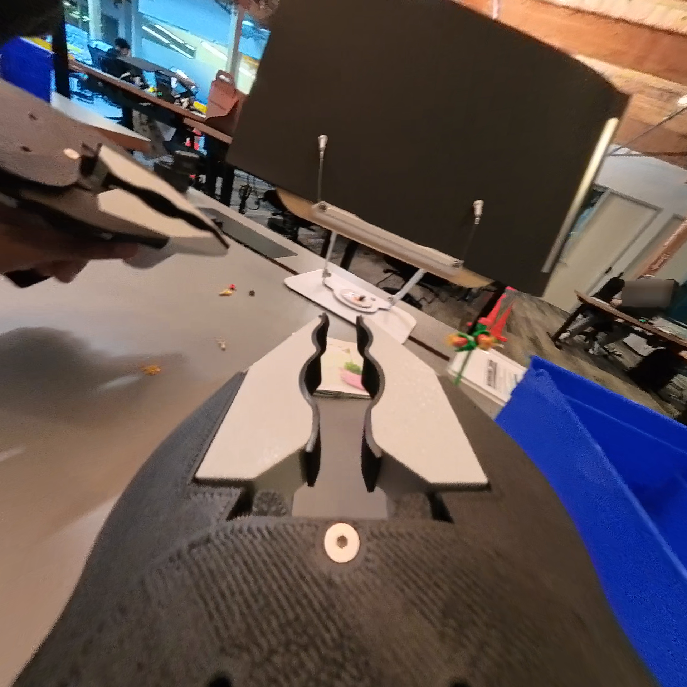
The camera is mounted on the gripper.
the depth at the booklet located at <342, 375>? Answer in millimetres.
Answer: 320 millimetres, roughly.
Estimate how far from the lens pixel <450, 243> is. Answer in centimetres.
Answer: 39.1 centimetres or so.
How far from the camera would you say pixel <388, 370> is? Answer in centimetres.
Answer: It's roughly 9.6 centimetres from the lens.
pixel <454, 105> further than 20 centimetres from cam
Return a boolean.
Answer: True
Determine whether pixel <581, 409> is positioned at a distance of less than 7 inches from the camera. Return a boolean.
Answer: False
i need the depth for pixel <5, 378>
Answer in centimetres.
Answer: It's roughly 19.0 centimetres from the lens.
